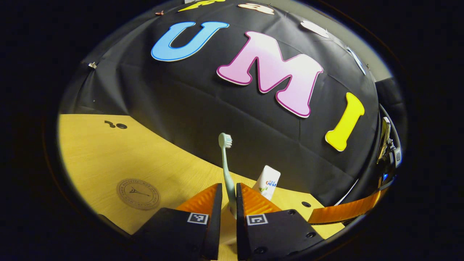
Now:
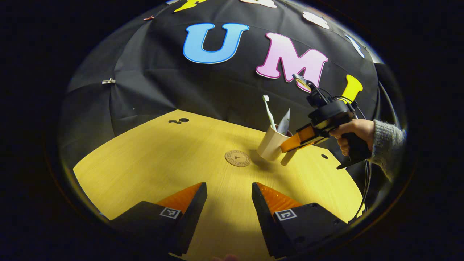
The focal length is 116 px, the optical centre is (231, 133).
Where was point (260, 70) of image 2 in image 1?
[223, 71]
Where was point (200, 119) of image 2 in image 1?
[141, 132]
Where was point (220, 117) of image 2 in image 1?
[167, 137]
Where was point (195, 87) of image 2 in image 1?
[147, 90]
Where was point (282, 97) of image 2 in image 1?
[250, 116]
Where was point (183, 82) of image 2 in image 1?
[140, 83]
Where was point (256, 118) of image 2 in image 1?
[208, 146]
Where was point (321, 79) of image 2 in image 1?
[313, 95]
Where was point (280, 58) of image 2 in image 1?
[255, 58]
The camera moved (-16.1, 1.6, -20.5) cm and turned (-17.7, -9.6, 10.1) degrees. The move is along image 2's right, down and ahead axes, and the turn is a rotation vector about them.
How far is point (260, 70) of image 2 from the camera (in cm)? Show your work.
In image 1: (223, 71)
Lens distortion: too large to triangulate
Depth by eye: about 46.1 cm
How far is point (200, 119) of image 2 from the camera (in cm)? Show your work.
In image 1: (141, 132)
Lens distortion: too large to triangulate
Depth by eye: about 64.7 cm
